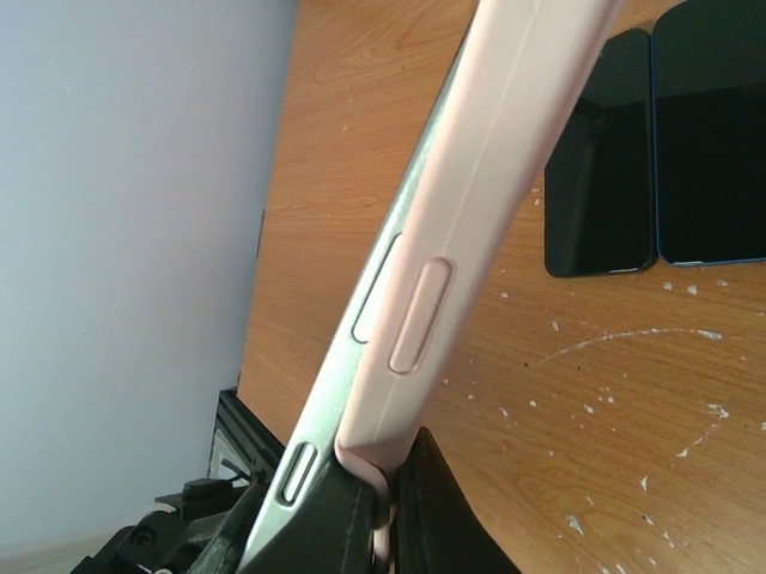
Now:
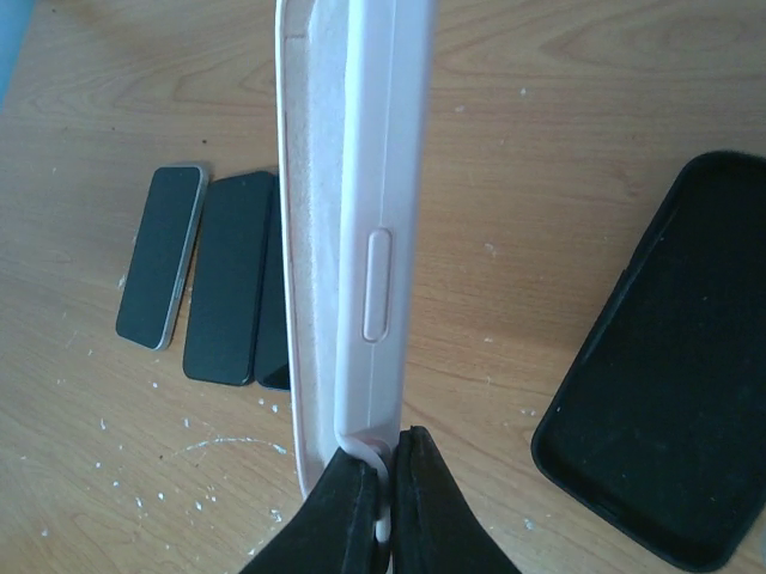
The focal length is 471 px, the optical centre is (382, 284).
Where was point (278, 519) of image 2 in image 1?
[723, 415]
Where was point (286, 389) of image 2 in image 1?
[712, 264]
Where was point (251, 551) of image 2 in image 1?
[684, 452]
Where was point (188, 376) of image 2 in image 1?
[555, 275]
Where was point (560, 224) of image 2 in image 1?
out of view
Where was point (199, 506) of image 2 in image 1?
[590, 409]
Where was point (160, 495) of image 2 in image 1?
[533, 403]
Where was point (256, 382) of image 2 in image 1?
[660, 264]
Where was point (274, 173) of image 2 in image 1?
[637, 35]
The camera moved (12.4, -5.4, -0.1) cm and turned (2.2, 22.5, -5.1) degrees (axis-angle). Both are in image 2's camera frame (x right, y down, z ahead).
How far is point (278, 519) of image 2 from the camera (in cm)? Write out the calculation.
Same point in image 1: (723, 415)
Lens distortion: small
Corrected for the turn = (723, 415) rotated by (-2.2, -22.5, 5.1) degrees = (486, 429)
Parallax in x = 486 - 278 = 208 px
Pixels from centre = 486 - 382 = 104 px
Depth = (focal length * move right - pixels from centre * move ahead) / parallax = (471 * 12.4 - 104 * (-0.1)) / 208 = (5840.4 - (-10.4)) / 208 = 5850.8 / 208 = 28.1 cm
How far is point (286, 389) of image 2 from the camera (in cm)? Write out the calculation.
Same point in image 1: (712, 264)
Lens distortion: small
Corrected for the turn = (712, 264) rotated by (-2.2, -22.5, 5.1) degrees = (486, 301)
Parallax in x = 486 - 286 = 200 px
Pixels from centre = 486 - 382 = 104 px
Depth = (focal length * move right - pixels from centre * move ahead) / parallax = (471 * 12.4 - 104 * (-0.1)) / 200 = (5840.4 - (-10.4)) / 200 = 5850.8 / 200 = 29.3 cm
